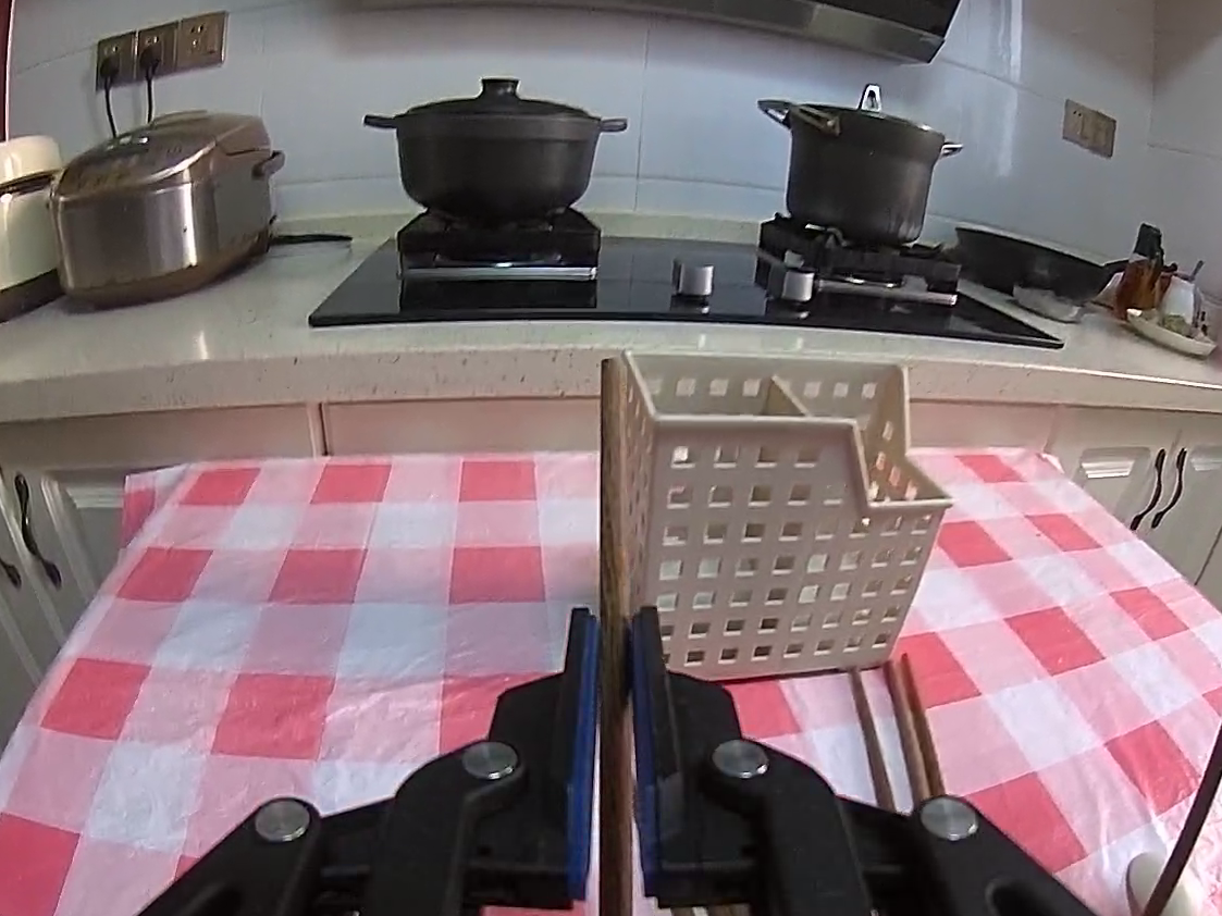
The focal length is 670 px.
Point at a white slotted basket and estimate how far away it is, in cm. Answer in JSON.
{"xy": [778, 508], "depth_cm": 27.2}
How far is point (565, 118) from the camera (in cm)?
62.1
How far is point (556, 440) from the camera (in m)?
0.533
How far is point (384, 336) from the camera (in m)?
0.493
